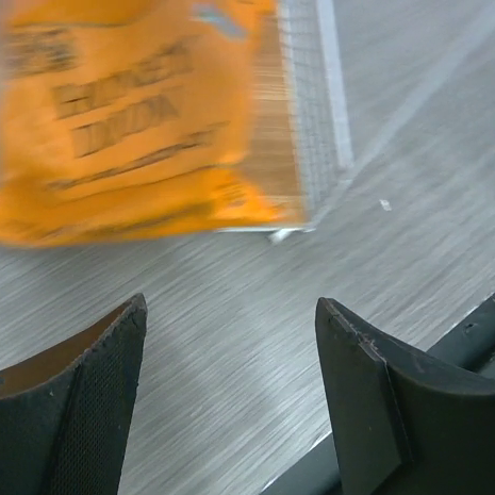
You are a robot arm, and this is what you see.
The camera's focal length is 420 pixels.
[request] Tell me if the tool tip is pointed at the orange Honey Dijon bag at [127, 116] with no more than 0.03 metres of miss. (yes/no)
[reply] No.
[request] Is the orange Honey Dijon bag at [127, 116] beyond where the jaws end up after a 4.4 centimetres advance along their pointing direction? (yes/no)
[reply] Yes.
